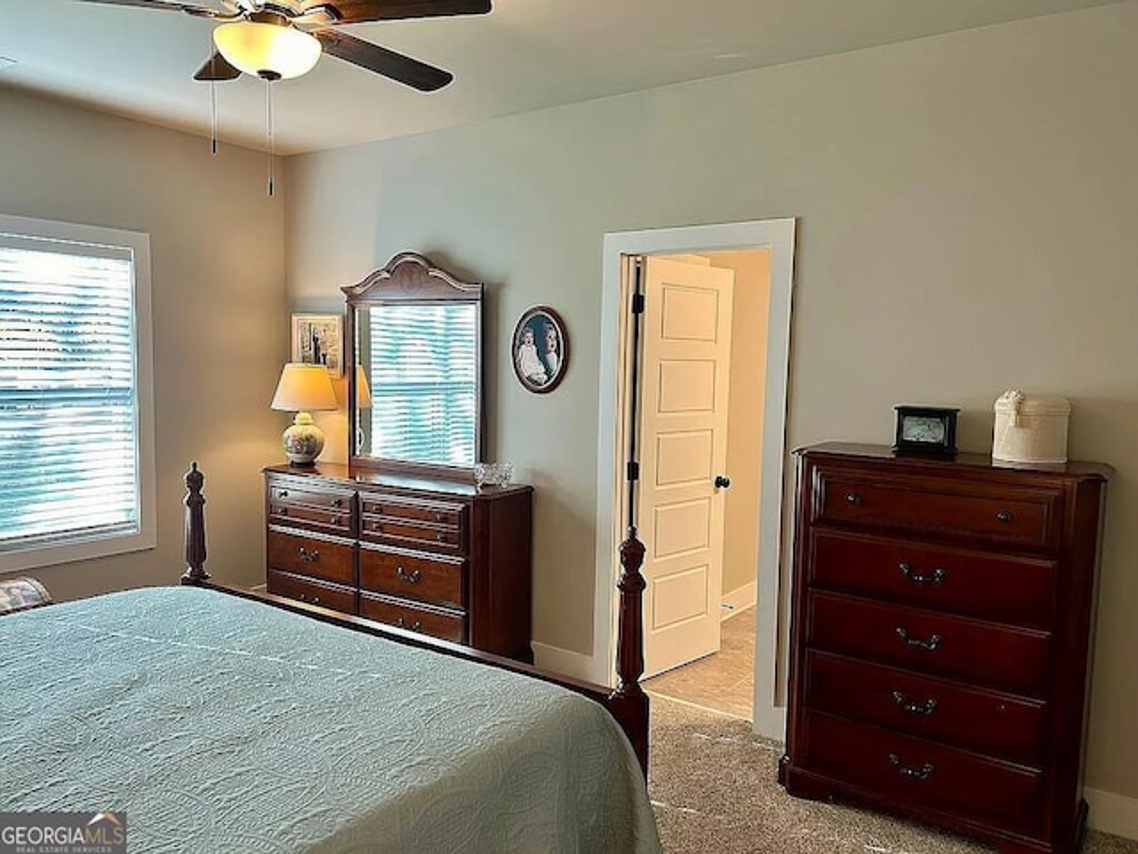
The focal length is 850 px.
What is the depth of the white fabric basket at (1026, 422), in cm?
264.8
